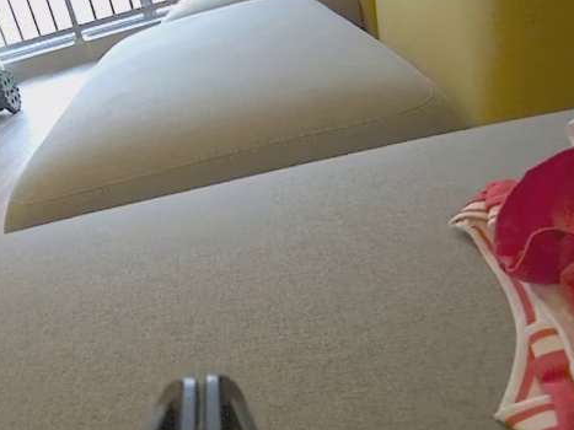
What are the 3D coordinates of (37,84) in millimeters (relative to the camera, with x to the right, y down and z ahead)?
(-1443, -763, 3544)

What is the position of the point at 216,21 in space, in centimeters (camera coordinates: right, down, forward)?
(-16.2, -42.2, 144.5)

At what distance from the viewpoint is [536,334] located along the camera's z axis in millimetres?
241

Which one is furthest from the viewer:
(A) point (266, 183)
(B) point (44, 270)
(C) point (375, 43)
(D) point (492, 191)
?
(C) point (375, 43)

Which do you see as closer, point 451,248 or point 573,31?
point 451,248

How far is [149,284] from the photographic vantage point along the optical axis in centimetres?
34.6

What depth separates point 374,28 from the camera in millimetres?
1770

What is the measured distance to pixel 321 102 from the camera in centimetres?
75.6

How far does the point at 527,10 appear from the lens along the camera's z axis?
652 mm

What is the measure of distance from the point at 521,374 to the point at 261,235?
181 millimetres

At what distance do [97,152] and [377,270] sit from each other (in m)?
0.522

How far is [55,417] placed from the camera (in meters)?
0.254

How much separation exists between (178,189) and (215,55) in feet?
1.440

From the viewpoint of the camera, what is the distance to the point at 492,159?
0.426 metres

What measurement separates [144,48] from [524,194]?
1.187 metres

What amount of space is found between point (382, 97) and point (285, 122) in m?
0.114

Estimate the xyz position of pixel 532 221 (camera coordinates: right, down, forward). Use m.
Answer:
(0.102, 0.004, 0.277)

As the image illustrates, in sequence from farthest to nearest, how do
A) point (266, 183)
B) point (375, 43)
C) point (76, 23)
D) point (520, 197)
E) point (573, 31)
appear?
point (76, 23), point (375, 43), point (573, 31), point (266, 183), point (520, 197)

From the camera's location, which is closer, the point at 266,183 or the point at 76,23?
the point at 266,183

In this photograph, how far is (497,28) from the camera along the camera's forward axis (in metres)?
0.679

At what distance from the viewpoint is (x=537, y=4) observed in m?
0.647

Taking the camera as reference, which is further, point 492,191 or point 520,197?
point 492,191

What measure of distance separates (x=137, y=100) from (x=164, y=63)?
21.8 centimetres
